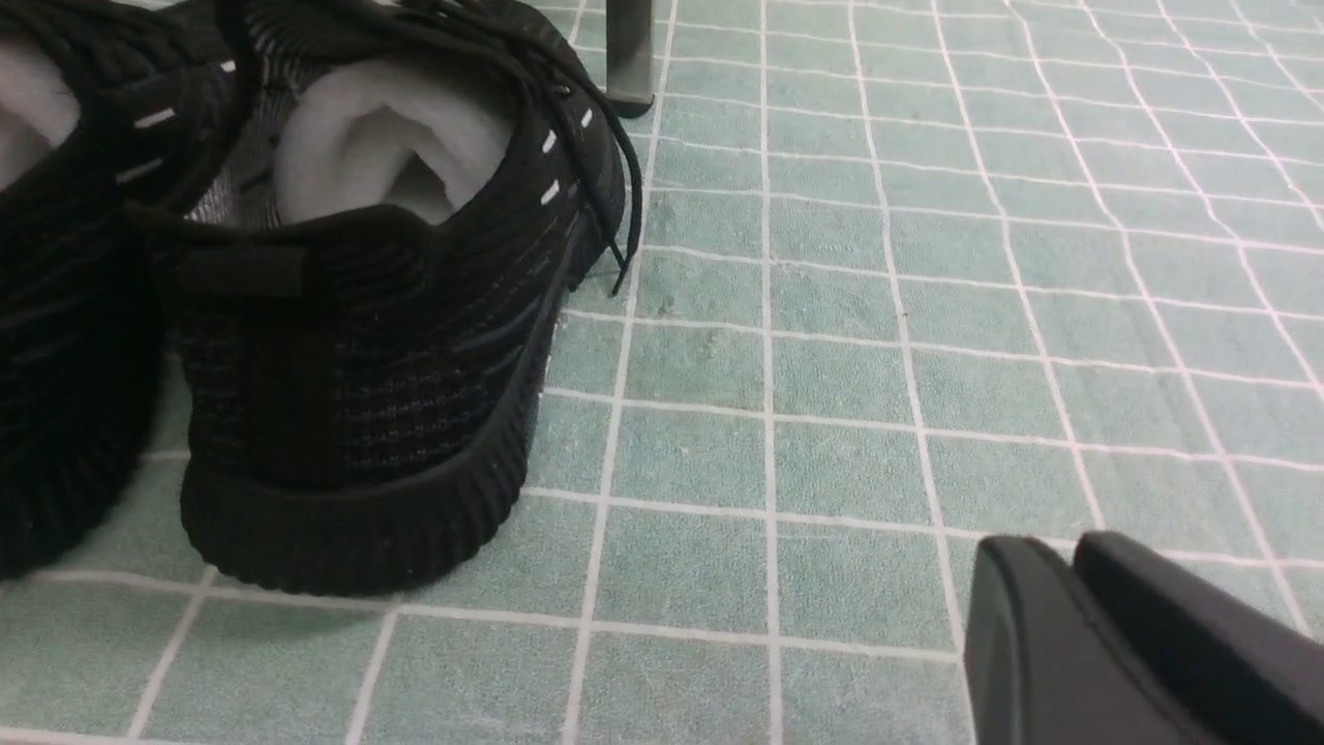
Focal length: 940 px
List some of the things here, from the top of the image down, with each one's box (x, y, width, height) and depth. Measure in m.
black shoe: [133, 0, 507, 594], 0.207 m
black shoe: [0, 0, 232, 579], 0.244 m
white sock: [0, 36, 80, 153], 0.242 m
white sock: [274, 59, 239, 165], 0.269 m

